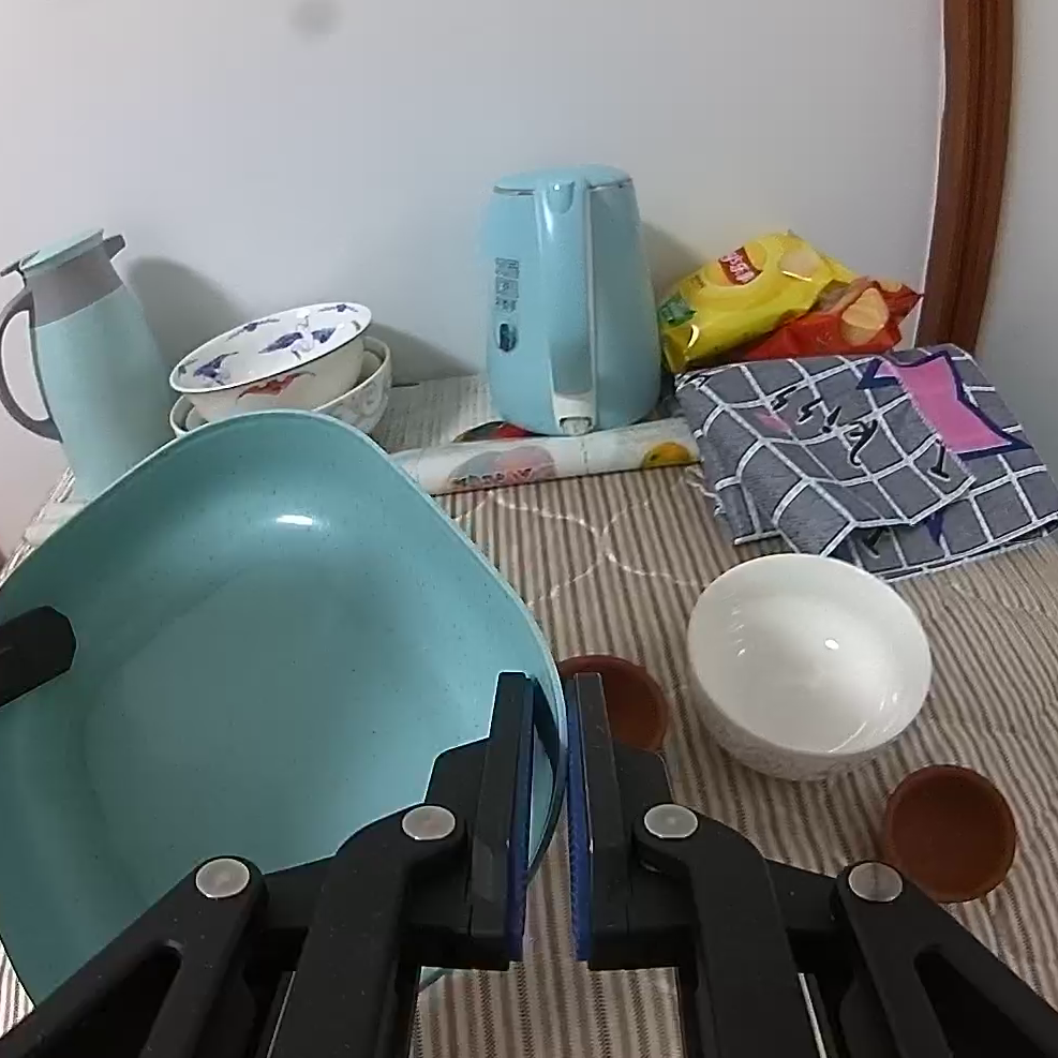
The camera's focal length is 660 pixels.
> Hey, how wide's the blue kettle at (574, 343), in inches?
About 4.9 inches across.
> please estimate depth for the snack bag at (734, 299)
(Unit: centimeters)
Maybe 52.2 centimeters.
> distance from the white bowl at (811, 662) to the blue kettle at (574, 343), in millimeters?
That's roughly 244 millimeters.
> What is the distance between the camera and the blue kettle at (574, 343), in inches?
I'd say 16.4 inches.
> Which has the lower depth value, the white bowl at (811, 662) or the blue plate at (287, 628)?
The blue plate is closer to the camera.
